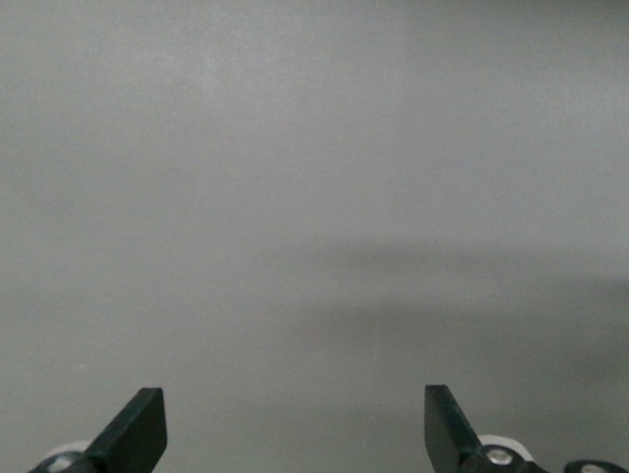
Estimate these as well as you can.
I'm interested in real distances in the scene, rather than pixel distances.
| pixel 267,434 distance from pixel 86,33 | 53 centimeters |
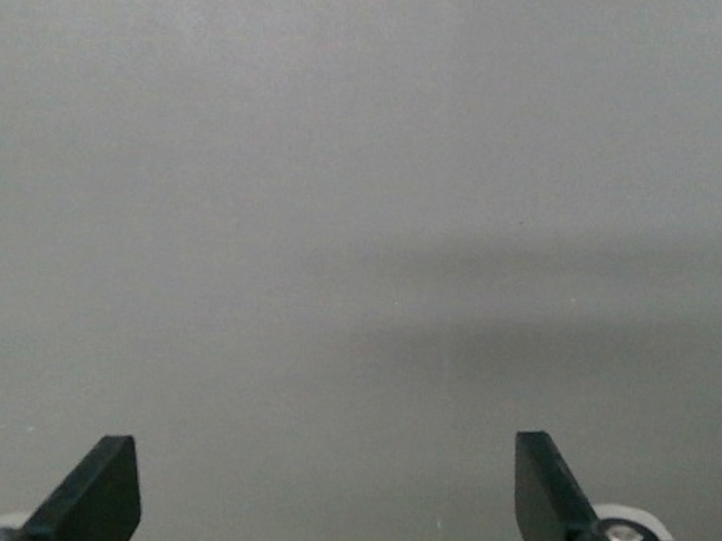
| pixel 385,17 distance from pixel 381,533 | 47 centimeters |
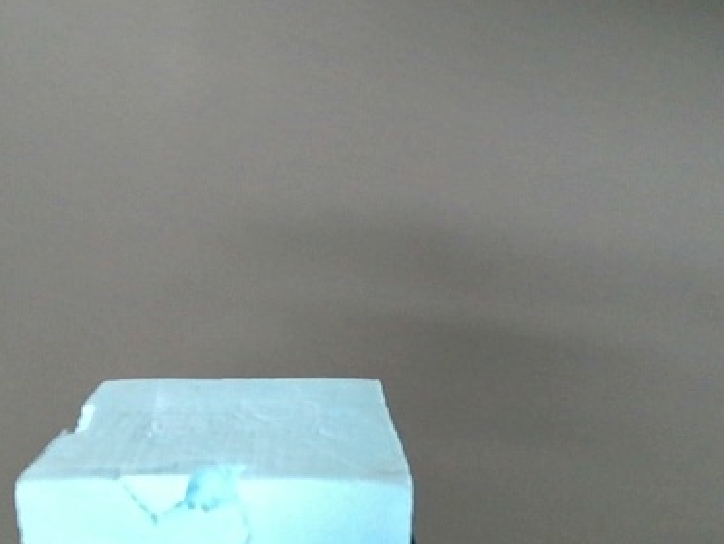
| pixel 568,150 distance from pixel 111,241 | 28 centimeters |
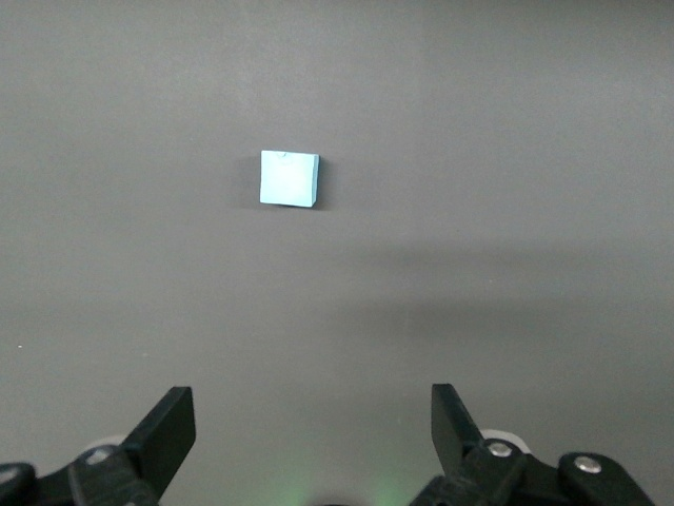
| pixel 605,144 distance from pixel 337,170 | 33 centimeters |
